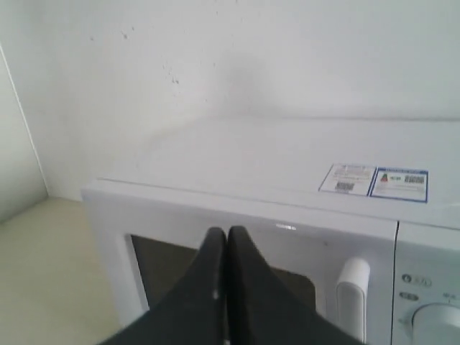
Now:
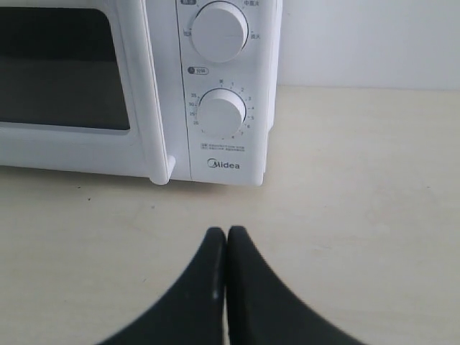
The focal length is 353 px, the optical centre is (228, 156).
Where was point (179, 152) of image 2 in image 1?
out of view
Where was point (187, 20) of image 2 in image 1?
[404, 312]
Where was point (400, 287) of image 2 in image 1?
out of view
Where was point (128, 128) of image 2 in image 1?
out of view
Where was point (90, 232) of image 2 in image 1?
out of view
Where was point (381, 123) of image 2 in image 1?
out of view
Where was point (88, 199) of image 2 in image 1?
out of view
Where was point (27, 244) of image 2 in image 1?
out of view
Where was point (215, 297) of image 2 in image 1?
on the gripper
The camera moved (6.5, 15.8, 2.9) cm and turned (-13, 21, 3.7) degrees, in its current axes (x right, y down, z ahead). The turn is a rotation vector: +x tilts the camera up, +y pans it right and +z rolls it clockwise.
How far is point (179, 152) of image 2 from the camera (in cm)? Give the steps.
In image 1: out of view, so can't triangulate
Depth: about 37.4 cm
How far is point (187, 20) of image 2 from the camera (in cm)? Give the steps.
In image 1: (404, 312)
Lens distortion: small
Without the rotation = (404, 312) rotated by (13, -21, -3.7) degrees = (261, 207)
Disparity in y = 207 - 20 = 187 px
Pixels from centre = 207 - 156 = 51 px
Depth = (focal length * move down - pixels from centre * move ahead) / disparity = (353 * 15.8 - 51 * 2.9) / 187 = (5577.4 - 147.9) / 187 = 5429.5 / 187 = 29.0 cm
